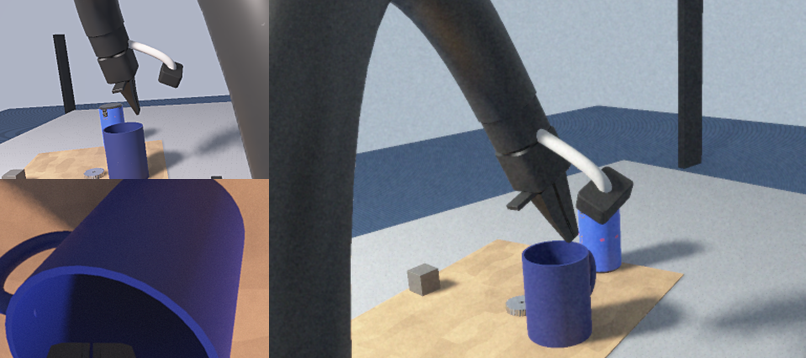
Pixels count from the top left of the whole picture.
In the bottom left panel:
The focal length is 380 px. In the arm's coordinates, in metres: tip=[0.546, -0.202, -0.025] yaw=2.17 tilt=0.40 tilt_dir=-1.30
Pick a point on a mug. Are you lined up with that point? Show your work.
Mug: at (152, 251)
Going straight down, the gripper lands at: (128, 280)
Offset right in the image ~ 0.003 m
Offset up in the image ~ 0.001 m
Image right, in the arm's axes = (cos(yaw), sin(yaw)) = (cos(2.17), sin(2.17)) = (-0.564, 0.826)
Image up, in the arm's axes = (-sin(yaw), cos(yaw)) = (-0.826, -0.564)
Move = offset right * image right + offset up * image up = 0.003 * (-0.564, 0.826) + 0.001 * (-0.826, -0.564) = (-0.003, 0.002) m
Goal = tip + move = (0.546, -0.202) + (-0.003, 0.002) = (0.543, -0.200) m
Distance to move = sqrt((-0.003)**2 + 0.002**2) = 0.004 m
Lined up (within 0.02 m)? 0.004 < 0.02, so yes
